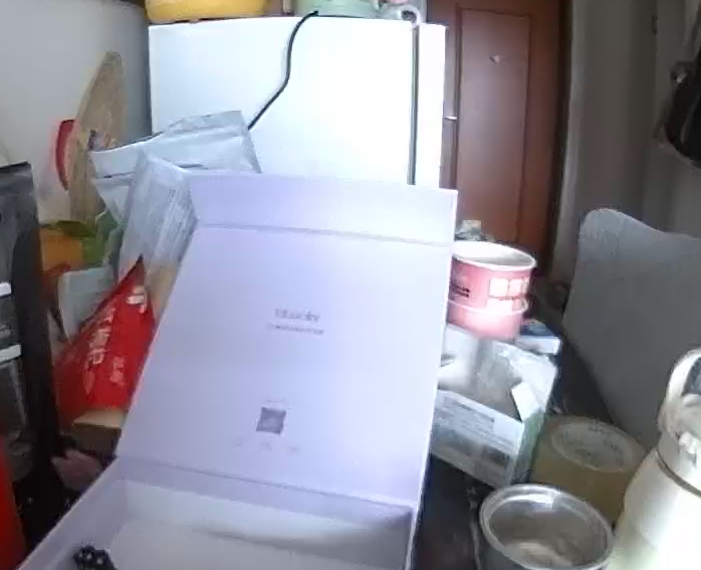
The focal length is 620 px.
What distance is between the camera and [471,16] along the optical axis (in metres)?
3.571

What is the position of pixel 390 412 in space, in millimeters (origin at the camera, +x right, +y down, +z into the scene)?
(28, 87, 422)

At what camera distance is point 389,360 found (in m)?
0.447

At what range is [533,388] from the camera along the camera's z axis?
50.5 cm

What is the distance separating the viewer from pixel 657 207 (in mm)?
2569

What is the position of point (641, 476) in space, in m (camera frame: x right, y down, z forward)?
(0.195, 0.112, 0.363)

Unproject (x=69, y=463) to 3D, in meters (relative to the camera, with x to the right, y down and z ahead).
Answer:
(-0.228, 0.139, 0.450)

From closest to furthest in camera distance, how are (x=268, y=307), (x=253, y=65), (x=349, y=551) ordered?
(x=349, y=551)
(x=268, y=307)
(x=253, y=65)

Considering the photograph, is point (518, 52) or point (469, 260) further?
point (518, 52)

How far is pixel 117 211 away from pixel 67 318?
0.518 ft

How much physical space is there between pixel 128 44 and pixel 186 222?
70.8 centimetres

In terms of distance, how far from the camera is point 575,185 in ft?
11.797

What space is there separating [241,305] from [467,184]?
11.717 ft

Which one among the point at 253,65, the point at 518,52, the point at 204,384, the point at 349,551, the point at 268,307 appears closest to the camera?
the point at 349,551

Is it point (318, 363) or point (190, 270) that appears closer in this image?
point (318, 363)

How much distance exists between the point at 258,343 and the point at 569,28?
369.2cm

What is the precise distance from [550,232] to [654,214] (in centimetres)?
125.1

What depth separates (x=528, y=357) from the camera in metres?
0.506

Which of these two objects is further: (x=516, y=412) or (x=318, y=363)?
(x=516, y=412)

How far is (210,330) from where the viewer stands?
471 mm

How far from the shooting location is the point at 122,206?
2.237 ft

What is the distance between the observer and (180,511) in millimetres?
418

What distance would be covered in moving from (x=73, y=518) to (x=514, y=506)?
0.310 m
